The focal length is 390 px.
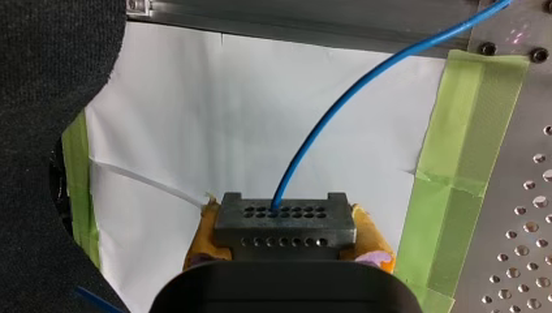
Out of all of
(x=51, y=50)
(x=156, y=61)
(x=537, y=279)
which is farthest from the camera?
(x=156, y=61)

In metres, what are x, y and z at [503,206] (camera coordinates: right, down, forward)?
(0.165, 0.029, 0.288)

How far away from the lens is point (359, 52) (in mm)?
302

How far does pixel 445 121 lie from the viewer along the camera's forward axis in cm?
28.8

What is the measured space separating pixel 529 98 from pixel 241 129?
231 mm

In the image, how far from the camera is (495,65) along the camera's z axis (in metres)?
0.26

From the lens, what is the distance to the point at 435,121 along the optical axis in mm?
291

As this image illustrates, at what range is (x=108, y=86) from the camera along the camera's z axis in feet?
1.44

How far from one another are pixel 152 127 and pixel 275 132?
6.00 inches

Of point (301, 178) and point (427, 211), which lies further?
point (301, 178)

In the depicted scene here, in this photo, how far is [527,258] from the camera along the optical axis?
11.48 inches

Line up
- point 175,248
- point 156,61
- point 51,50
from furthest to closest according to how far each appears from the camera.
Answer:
point 175,248 > point 156,61 > point 51,50

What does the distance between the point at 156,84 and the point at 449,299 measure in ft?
1.12

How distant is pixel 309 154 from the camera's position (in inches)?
13.64

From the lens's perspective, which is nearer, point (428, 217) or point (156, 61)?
point (428, 217)

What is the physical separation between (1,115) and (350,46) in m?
0.28

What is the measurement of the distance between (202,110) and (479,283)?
0.29 meters

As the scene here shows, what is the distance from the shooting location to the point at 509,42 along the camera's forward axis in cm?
25.6

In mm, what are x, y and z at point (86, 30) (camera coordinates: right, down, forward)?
(-168, -120, 347)

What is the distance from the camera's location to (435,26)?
0.28 meters

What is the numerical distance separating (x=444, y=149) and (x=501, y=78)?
6.0 cm

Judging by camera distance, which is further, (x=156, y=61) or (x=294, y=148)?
(x=156, y=61)

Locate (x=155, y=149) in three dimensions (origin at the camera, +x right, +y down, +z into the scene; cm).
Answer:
(-13.6, -2.0, 43.7)
